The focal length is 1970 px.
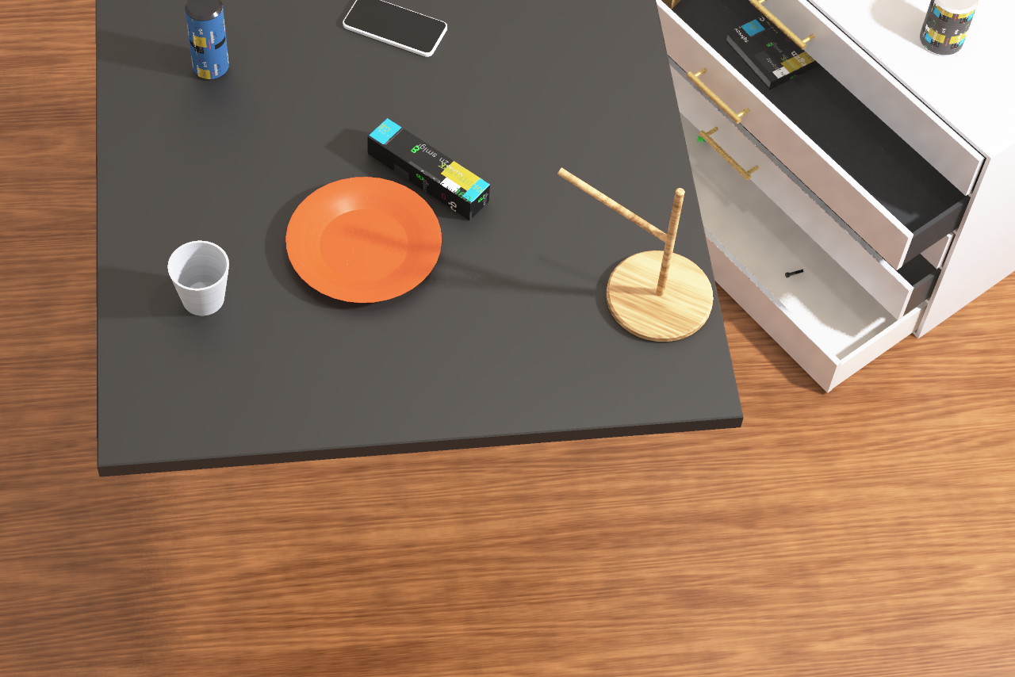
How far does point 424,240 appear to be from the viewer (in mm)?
2710

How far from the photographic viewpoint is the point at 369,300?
264.3 centimetres

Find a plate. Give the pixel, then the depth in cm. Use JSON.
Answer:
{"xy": [363, 239], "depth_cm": 271.6}

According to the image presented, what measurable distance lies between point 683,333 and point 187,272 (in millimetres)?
671

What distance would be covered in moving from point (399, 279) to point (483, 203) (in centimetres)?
17.6

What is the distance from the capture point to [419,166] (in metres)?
2.745

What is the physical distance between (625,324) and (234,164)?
60.5 cm

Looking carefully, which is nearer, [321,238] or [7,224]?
[321,238]

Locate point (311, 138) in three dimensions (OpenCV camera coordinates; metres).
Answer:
(-0.281, -0.287, 2.815)

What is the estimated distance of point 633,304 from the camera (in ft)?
8.745

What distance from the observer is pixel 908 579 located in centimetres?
334.8

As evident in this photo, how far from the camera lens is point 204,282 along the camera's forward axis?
104.92 inches

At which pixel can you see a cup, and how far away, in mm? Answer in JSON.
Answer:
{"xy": [200, 276], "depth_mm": 2657}

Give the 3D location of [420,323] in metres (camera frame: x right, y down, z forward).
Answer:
(-0.117, -0.021, 2.650)

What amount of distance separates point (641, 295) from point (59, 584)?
1.197m

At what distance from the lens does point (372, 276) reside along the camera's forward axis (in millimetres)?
2683

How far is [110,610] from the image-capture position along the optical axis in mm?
3247

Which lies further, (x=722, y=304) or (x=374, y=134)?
(x=722, y=304)

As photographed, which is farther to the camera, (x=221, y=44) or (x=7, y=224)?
(x=7, y=224)
